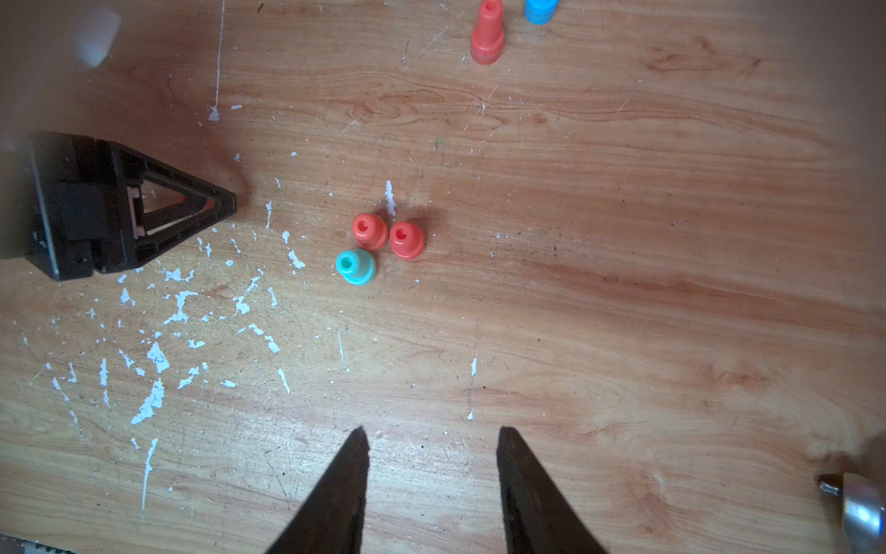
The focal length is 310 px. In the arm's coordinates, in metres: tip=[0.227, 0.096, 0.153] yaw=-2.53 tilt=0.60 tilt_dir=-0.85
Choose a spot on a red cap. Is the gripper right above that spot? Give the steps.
Red cap: pixel (407, 237)
Where the gripper would land: (449, 368)
Gap right in the image: about -0.029 m
Gap up in the image: about 0.086 m
Image right, in the arm's axes = (cos(yaw), sin(yaw)) = (cos(-2.53), sin(-2.53)) = (-0.819, -0.574)
Image up, in the arm's axes = (-sin(yaw), cos(yaw)) = (0.574, -0.819)
Move = gap right * image right + gap up * image up = -0.029 * (-0.819, -0.574) + 0.086 * (0.574, -0.819) = (0.073, -0.054) m
Target = tip + move = (0.227, 0.096) + (0.073, -0.054) = (0.300, 0.042) m
Length of the move = sqrt(0.073^2 + (-0.054)^2) = 0.091 m
Lined up (within 0.02 m)? 0.091 >= 0.02, so no
